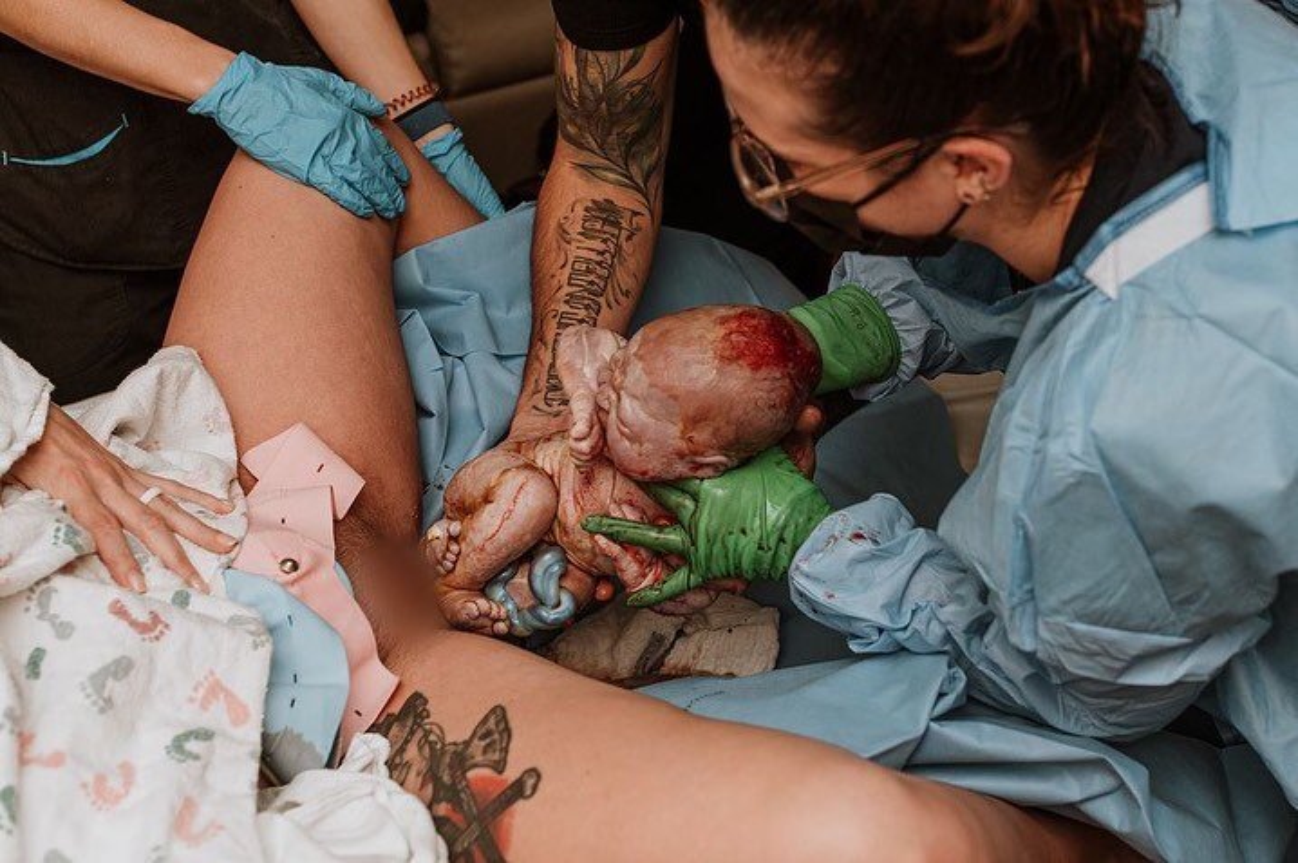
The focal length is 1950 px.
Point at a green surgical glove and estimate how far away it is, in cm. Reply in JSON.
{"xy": [725, 525], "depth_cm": 143.8}
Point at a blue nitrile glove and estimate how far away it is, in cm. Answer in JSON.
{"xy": [310, 131], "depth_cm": 153.7}
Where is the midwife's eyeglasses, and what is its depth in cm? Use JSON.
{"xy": [781, 180], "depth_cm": 121.5}
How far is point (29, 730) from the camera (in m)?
1.191
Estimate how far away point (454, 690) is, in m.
1.339
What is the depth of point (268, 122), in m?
1.531
